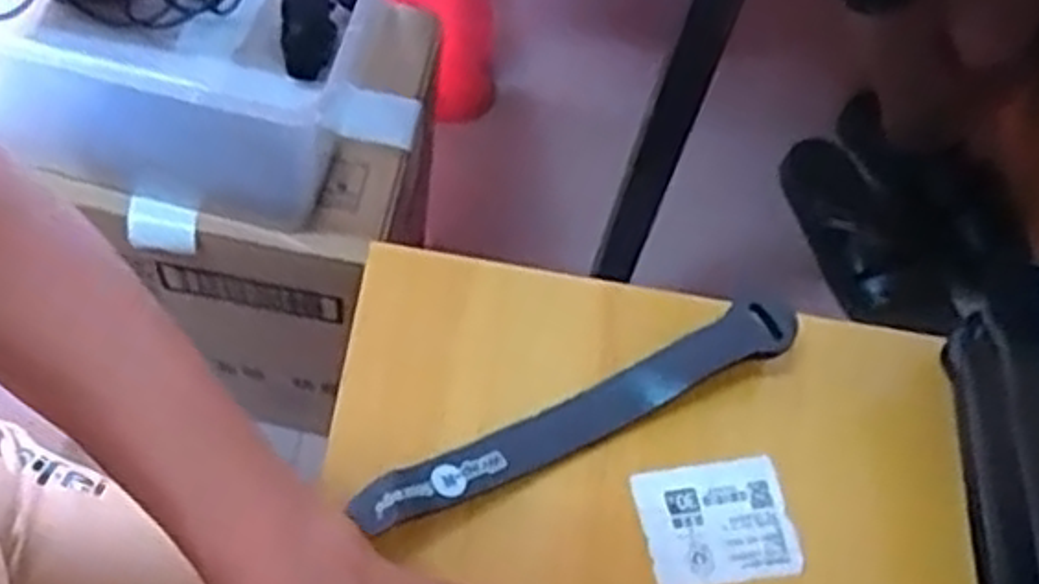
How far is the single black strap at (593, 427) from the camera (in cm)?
41.1
